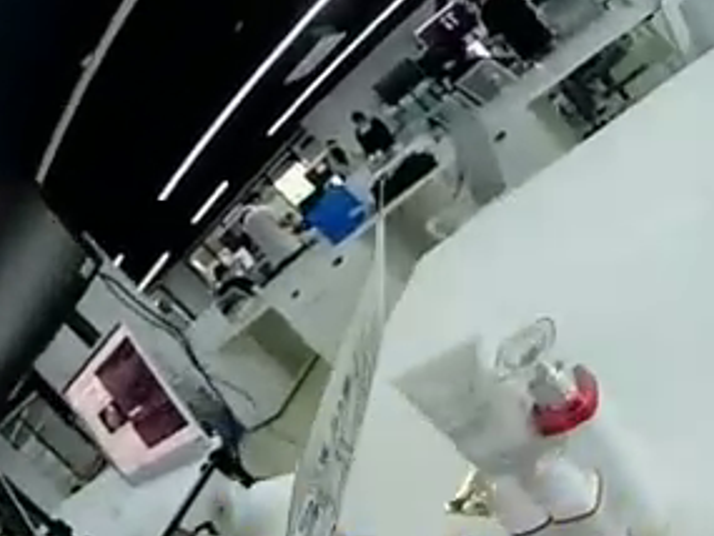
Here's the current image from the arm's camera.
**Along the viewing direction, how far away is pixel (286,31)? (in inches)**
I'd say 180.1 in.

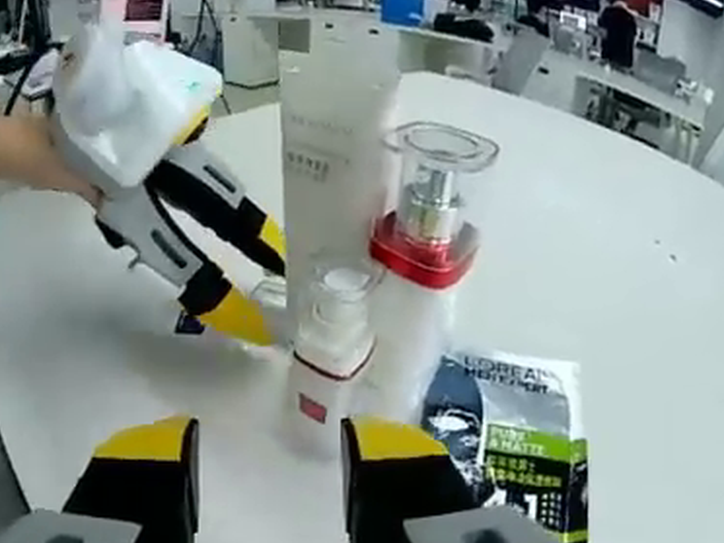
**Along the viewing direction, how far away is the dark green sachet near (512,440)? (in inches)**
I'd say 8.8 in.

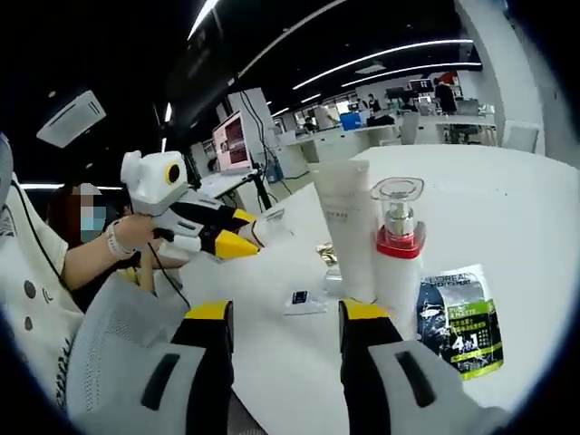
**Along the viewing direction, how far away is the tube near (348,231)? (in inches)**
I'd say 6.2 in.

